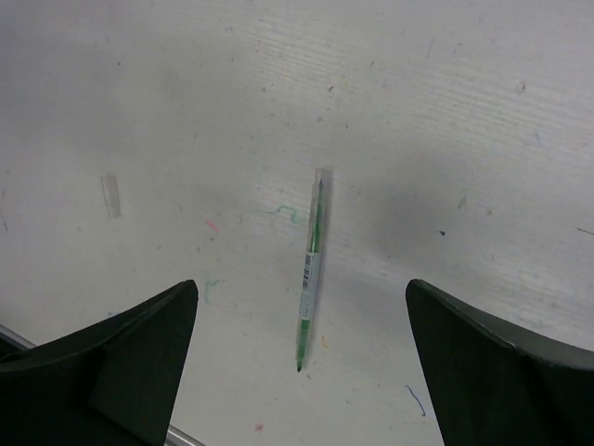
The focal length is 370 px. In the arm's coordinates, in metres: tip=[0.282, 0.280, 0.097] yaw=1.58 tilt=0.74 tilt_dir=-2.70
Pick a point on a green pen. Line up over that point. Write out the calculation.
Green pen: pixel (320, 194)
Going straight down, the gripper lands at: (352, 228)
Offset right in the picture ~ -0.022 m
Offset up in the picture ~ 0.020 m
Picture right, in the arm's axes = (cos(yaw), sin(yaw)) = (cos(1.58), sin(1.58)) = (-0.009, 1.000)
Picture up, in the arm's axes = (-sin(yaw), cos(yaw)) = (-1.000, -0.009)
Move = offset right * picture right + offset up * picture up = -0.022 * (-0.009, 1.000) + 0.020 * (-1.000, -0.009) = (-0.020, -0.022) m
Goal = tip + move = (0.282, 0.280) + (-0.020, -0.022) = (0.262, 0.258) m
Distance to move = sqrt((-0.020)**2 + (-0.022)**2) = 0.030 m
Already lined up (within 0.02 m)? 0.030 >= 0.02, so no
